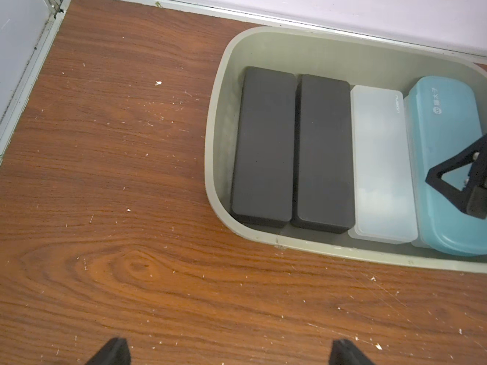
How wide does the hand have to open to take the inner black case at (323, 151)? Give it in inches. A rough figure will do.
About 3 inches across.
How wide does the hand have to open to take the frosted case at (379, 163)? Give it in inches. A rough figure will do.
About 3 inches across.
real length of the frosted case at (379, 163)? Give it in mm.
It measures roughly 193 millimeters.
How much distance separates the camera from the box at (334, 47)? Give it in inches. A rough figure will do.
Roughly 13 inches.
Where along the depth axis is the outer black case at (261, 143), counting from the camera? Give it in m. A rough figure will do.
That's 0.30 meters.
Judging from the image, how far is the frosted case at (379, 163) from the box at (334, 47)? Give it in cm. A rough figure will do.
15 centimeters
